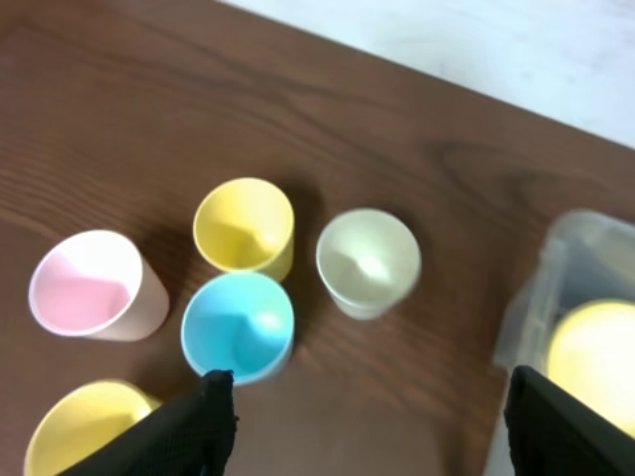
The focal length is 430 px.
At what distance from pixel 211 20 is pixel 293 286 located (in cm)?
36.4

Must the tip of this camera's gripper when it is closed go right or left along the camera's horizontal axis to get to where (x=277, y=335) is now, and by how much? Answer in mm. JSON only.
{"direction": "left", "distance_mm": 43}

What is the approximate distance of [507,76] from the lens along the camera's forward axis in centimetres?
44.0

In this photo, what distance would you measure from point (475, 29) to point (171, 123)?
33.4 cm

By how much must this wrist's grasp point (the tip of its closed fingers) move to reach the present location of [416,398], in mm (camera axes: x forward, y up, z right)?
(259, -102, 74)

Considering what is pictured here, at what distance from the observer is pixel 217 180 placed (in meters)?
0.453

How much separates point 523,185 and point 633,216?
11.6 centimetres

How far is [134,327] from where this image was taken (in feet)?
1.140

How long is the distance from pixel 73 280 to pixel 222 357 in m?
0.128

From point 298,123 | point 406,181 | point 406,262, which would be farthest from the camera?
point 298,123

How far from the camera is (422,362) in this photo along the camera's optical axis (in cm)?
36.6

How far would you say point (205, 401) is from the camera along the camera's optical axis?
0.280 ft

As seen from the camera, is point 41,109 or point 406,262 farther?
point 41,109

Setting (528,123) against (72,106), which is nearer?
(528,123)

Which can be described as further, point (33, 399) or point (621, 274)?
point (33, 399)

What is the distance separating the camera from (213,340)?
0.346 m

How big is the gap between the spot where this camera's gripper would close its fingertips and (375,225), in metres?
0.250

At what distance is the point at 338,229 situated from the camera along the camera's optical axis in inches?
13.18

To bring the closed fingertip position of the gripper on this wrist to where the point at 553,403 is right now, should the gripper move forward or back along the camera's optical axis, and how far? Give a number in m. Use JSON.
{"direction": "back", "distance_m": 0.027}

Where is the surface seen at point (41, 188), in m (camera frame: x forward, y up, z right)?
(0.458, 0.050, -0.275)

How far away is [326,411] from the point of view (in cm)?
35.5

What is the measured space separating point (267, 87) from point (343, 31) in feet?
0.368

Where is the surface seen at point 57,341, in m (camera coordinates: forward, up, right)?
(0.393, -0.090, -0.223)

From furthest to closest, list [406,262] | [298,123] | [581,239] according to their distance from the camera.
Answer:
[298,123], [406,262], [581,239]

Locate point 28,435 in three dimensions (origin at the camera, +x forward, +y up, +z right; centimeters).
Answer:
(36.3, -15.7, -22.8)

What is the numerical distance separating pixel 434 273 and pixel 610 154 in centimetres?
25.0

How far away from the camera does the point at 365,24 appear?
1.569ft
